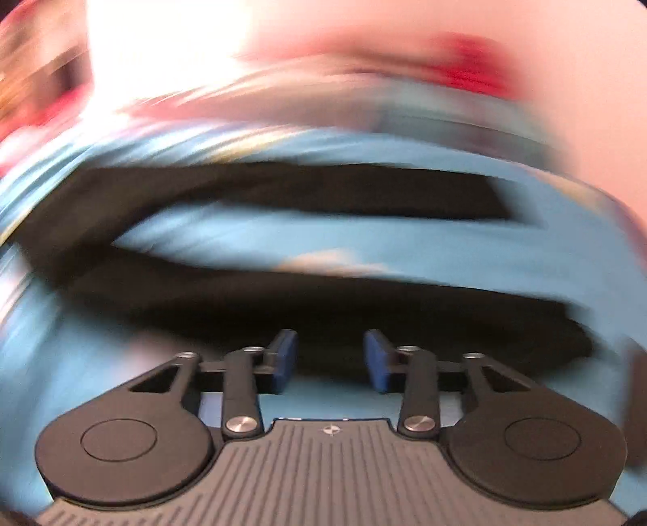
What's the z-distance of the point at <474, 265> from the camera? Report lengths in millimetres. Its depth is about 269 millimetres.
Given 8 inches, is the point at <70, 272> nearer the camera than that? no
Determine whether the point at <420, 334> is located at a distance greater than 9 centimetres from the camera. yes
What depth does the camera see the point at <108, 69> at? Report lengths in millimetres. Roughly 1379 millimetres from the viewpoint.
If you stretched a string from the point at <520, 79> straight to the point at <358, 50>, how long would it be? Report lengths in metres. Straight line: 0.764 metres.
